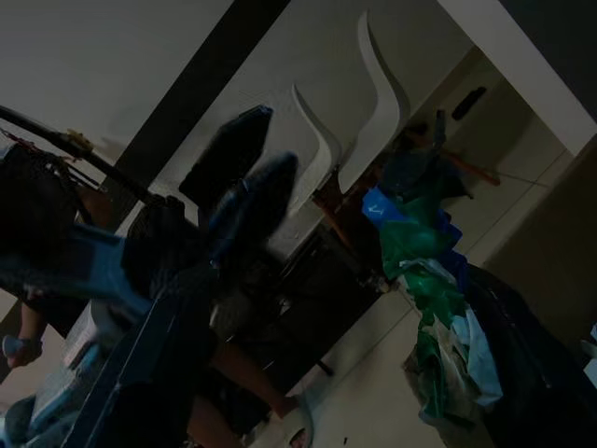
(1) Is it the case that the blue-and-green scrap at <421, 262> lies farther from the camera than point <552, 238>? (yes/no)
Solution: no
(2) What's the distance from my viewpoint to point <530, 245>? A rough figure will do.
Solution: Estimated at 333 mm.
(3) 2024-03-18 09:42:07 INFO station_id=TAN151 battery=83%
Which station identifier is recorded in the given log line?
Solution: The recorded station identifier is TAN151.
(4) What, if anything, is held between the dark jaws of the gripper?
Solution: Nothing can be seen held between the dark jaws of the gripper.
(5) Can you tell how far point <456, 335> is from the camera? A rough figure will do.
Solution: It's 86 mm away.
(6) For my depth test, please say which of point <590, 254> and point <482, 347> is the farther object.
Solution: Point <590, 254> is the farther one.
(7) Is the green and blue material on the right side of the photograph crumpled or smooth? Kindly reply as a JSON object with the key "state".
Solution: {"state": "crumpled"}
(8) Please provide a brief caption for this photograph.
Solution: Dim, tilted view of a cluttered room
